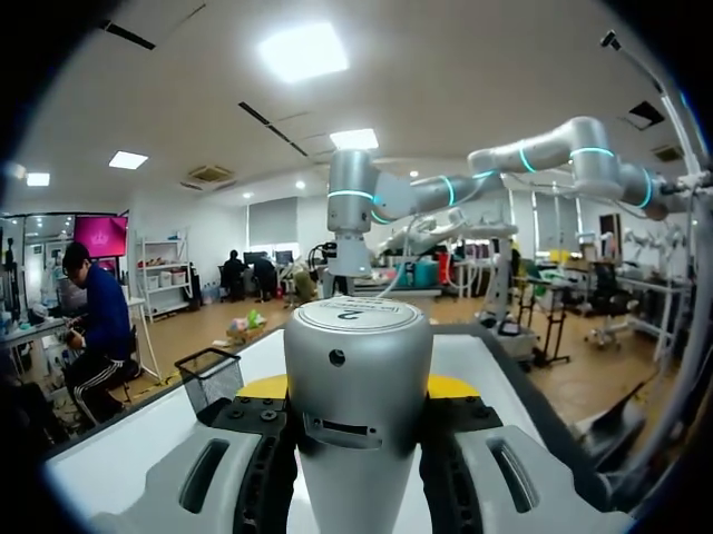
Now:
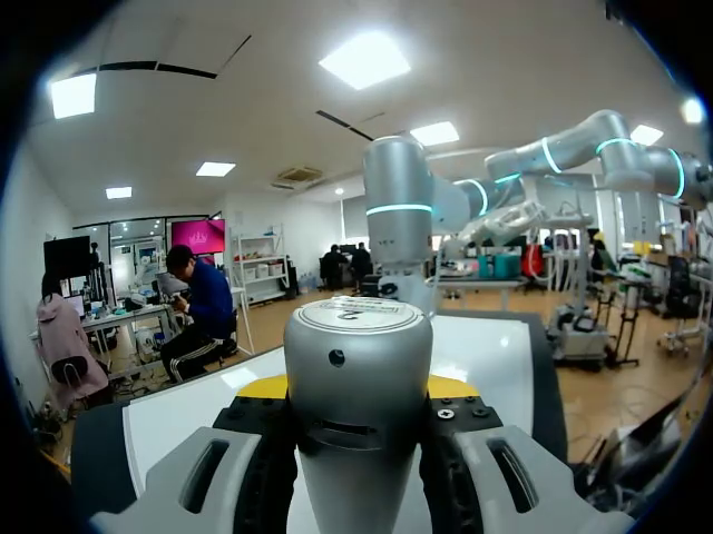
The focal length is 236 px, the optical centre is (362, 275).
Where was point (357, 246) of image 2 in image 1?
[261, 254]
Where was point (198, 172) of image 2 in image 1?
[111, 163]
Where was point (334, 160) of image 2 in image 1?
[247, 161]
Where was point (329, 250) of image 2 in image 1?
[228, 258]
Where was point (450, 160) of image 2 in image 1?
hidden
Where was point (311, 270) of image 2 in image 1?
[214, 279]
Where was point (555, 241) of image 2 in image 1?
[466, 251]
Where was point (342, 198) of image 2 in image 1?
[249, 203]
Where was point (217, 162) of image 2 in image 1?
[131, 153]
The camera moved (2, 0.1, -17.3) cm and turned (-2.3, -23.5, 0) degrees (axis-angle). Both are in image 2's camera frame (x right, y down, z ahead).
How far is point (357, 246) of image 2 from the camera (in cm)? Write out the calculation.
Match in image 1: (261, 254)
Lens distortion: small
Corrected for the turn = (261, 254) rotated by (2.3, 23.5, 0) degrees = (363, 246)
Disparity in x = 363 - 357 = 6 px, too small to triangulate
Depth by eye ≈ 570.7 cm
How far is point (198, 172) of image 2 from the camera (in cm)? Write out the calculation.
Match in image 1: (111, 163)
Lens distortion: too large to triangulate
Depth by eye ≈ 300.2 cm
